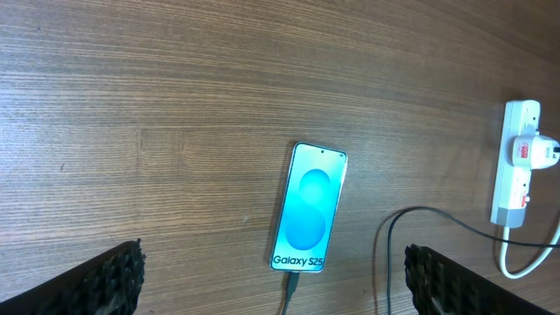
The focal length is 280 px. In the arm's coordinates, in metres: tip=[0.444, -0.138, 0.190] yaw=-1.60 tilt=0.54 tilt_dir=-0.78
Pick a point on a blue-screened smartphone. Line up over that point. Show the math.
Blue-screened smartphone: at (318, 166)
Going straight down, the gripper lands at: (202, 177)
Error right in the image ≈ 0.128 m
Error up in the image ≈ 0.009 m
Image right, in the arm's axes = (cos(yaw), sin(yaw)) = (cos(-1.60), sin(-1.60)) = (-0.029, -1.000)
Image up, in the arm's axes = (-sin(yaw), cos(yaw)) = (1.000, -0.029)
Move = error right * image right + error up * image up = 0.128 * (-0.029, -1.000) + 0.009 * (1.000, -0.029) = (0.005, -0.128) m
Goal = tip + move = (0.444, -0.138) + (0.005, -0.128) = (0.449, -0.266) m
Distance to move = sqrt(0.005^2 + (-0.128)^2) = 0.128 m
Lined up already (within 0.02 m)? 0.128 >= 0.02, so no
